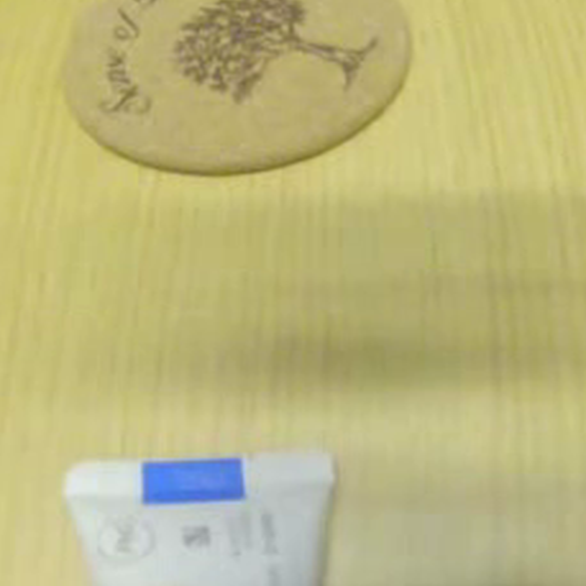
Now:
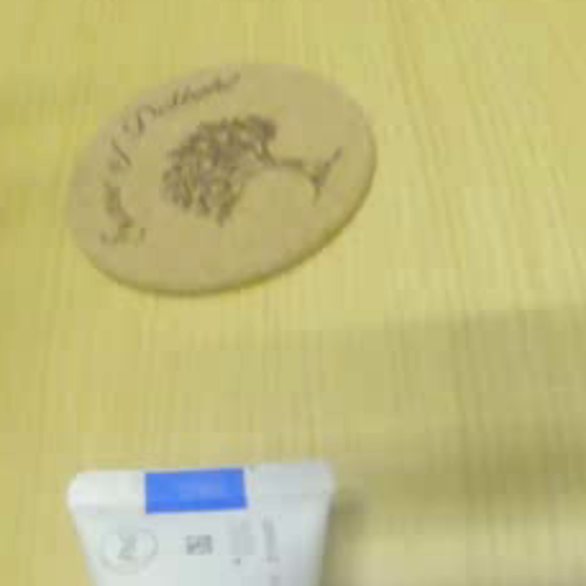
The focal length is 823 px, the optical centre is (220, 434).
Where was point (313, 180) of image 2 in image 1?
[344, 67]
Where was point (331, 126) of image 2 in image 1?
[365, 16]
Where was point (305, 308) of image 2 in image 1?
[326, 199]
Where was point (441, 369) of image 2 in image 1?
[470, 279]
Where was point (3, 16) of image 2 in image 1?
out of view
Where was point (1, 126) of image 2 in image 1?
out of view
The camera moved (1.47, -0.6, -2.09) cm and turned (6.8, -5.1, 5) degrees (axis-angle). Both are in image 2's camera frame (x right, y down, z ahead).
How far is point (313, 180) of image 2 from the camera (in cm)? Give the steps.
Same point in image 1: (344, 67)
Lens distortion: too large to triangulate
Depth by eye ≈ 21.8 cm
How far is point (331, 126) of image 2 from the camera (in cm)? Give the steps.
Same point in image 1: (365, 16)
Lens distortion: too large to triangulate
Depth by eye ≈ 22.4 cm
